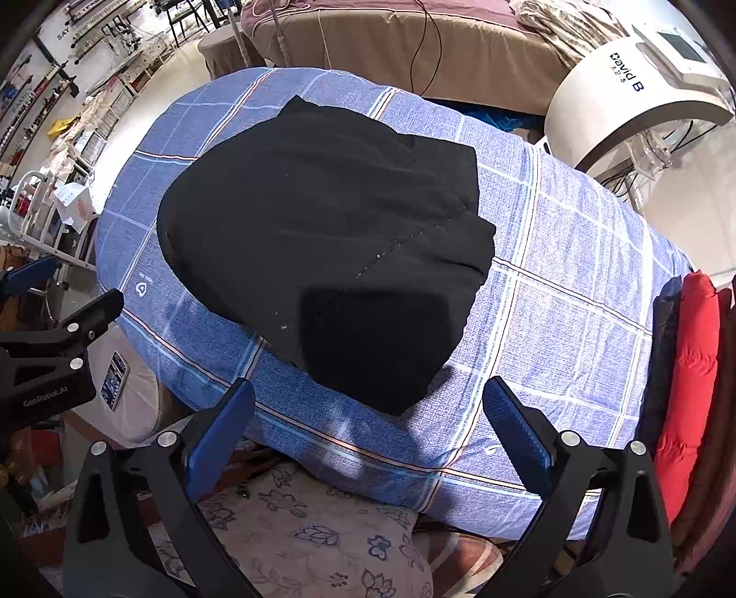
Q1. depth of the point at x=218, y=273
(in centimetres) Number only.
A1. 18.9

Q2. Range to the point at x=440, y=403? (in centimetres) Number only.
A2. 35.6

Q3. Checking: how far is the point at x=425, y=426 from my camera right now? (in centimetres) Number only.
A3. 34.8

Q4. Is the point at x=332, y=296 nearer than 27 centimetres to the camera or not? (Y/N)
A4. Y

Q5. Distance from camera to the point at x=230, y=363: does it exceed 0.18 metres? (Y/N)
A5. Y

